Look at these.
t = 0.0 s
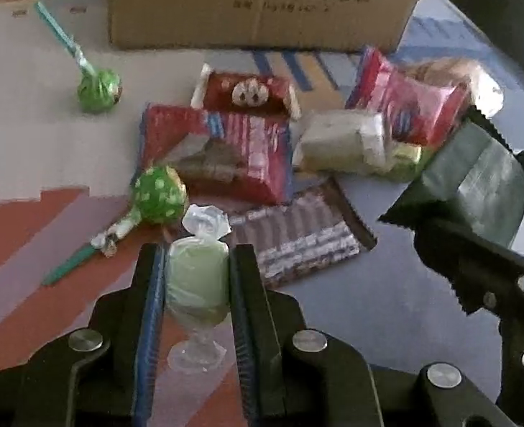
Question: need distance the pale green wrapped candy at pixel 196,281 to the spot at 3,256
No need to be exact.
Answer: 11 cm

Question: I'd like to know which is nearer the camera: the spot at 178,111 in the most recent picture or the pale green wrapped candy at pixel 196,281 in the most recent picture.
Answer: the pale green wrapped candy at pixel 196,281 in the most recent picture

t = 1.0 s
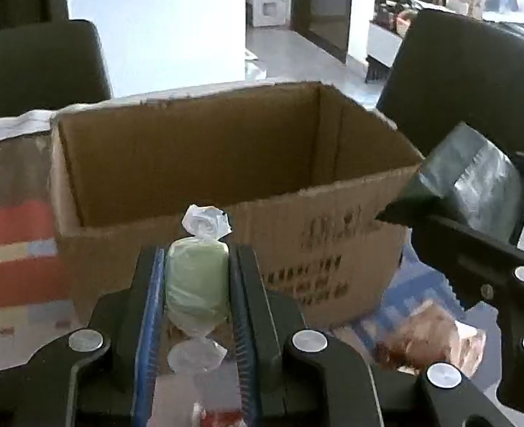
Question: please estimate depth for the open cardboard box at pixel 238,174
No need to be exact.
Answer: 39 cm

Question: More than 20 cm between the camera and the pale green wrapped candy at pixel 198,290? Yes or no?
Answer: no

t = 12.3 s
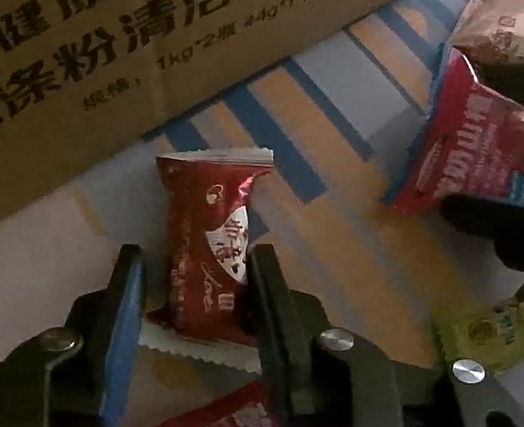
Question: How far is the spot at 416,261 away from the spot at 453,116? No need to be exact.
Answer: 5 cm

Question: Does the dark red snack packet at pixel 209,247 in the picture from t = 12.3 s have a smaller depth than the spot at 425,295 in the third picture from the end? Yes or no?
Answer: yes

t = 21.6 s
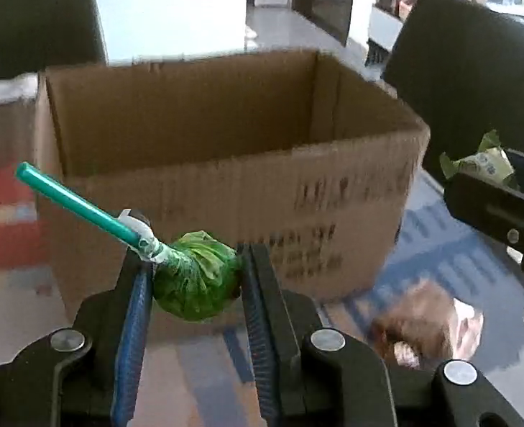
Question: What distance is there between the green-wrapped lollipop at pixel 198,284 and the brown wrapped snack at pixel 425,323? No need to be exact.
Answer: 24 cm

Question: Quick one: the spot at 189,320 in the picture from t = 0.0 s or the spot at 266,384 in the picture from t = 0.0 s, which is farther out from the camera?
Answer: the spot at 189,320 in the picture from t = 0.0 s

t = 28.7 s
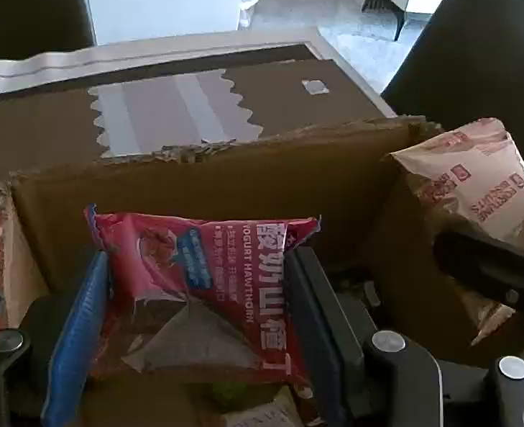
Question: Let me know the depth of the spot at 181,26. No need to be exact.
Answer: 131 cm

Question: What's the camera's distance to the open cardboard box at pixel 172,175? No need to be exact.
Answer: 20 cm

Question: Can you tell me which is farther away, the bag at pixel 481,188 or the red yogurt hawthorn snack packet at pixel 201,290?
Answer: the bag

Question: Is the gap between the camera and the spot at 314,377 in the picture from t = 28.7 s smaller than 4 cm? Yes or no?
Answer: no

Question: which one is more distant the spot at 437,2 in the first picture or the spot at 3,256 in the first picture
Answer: the spot at 437,2 in the first picture

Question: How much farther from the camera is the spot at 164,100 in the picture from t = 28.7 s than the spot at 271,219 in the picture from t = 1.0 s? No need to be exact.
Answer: 21 cm

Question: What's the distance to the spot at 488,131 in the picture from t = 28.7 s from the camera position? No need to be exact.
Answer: 17 cm

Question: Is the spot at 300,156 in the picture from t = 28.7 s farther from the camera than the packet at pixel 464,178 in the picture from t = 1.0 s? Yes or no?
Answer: yes

